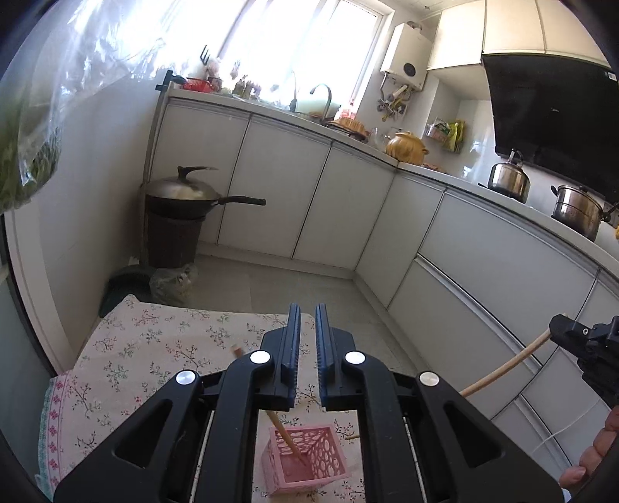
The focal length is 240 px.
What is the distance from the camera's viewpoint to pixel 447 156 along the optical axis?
1.45 meters

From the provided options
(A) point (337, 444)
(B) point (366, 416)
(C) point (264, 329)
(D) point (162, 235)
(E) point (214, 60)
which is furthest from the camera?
(E) point (214, 60)

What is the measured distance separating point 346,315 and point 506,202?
2.861ft

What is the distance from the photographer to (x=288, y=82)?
139.7 centimetres

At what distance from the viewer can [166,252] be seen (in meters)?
0.82

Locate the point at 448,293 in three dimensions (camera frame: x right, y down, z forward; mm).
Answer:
(531, 155, 801)

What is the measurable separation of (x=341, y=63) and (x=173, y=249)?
5.813 ft

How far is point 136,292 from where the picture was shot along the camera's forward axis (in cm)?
65.5

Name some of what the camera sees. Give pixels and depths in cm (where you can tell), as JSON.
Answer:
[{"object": "pink perforated utensil holder", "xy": [306, 461]}, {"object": "floral tablecloth", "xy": [147, 356], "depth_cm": 30.3}, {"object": "dark stand", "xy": [182, 217], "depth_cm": 75.6}]

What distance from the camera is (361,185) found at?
120.3 cm

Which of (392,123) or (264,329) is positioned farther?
(392,123)

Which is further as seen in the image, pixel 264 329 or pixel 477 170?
pixel 477 170

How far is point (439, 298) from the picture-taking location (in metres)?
0.84

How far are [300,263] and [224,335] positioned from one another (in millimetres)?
926

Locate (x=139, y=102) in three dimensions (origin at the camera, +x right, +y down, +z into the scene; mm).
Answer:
(-569, -503, 515)

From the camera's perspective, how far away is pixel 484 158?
1150 mm

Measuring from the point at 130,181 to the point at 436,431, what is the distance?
1.01 metres

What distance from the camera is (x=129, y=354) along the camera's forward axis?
28.8 centimetres
